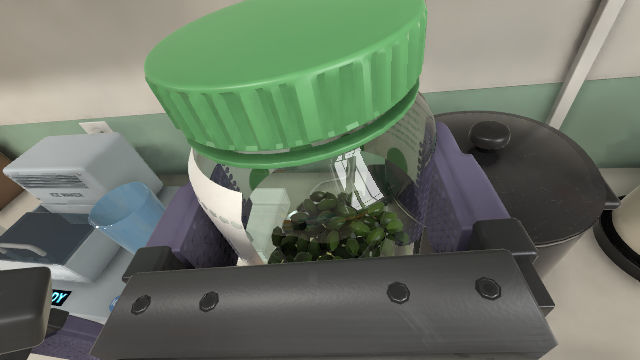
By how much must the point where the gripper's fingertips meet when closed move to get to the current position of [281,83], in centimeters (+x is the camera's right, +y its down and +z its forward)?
(-0.9, -1.1, -8.3)

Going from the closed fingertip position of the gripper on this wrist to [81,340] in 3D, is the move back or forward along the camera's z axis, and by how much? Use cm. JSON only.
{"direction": "forward", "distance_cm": 5.8}

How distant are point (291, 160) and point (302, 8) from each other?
0.045 meters

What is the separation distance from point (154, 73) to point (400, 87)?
0.173 feet

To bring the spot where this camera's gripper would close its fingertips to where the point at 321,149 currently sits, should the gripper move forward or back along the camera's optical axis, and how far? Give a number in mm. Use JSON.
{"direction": "back", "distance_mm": 70}

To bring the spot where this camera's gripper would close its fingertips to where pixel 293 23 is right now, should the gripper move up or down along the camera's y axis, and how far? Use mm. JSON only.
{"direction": "up", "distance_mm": 33}

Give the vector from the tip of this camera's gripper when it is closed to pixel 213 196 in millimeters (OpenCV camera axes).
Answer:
(-31, 10, -56)

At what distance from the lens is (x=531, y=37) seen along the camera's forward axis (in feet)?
1.366

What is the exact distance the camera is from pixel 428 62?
466mm

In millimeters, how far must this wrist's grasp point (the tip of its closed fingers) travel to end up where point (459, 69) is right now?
444

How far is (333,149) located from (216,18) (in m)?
0.060

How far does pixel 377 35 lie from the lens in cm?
5.3

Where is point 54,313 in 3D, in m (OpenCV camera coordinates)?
(-0.172, 0.086, 0.181)

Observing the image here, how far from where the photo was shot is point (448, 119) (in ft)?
1.368

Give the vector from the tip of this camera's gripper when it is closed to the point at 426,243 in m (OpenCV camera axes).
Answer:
(0.127, 0.082, 0.207)

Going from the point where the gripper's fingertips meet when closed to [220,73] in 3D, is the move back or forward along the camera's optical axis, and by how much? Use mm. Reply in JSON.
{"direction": "back", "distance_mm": 78}

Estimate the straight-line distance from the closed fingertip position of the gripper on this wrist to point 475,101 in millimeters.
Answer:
479

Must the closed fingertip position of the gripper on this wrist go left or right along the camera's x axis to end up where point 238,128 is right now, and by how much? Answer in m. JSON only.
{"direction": "left", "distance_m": 0.018}

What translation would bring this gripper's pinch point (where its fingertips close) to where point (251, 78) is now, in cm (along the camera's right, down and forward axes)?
(-1.4, -1.3, -8.2)

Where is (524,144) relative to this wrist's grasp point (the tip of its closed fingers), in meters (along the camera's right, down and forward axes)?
(0.246, -0.038, 0.207)
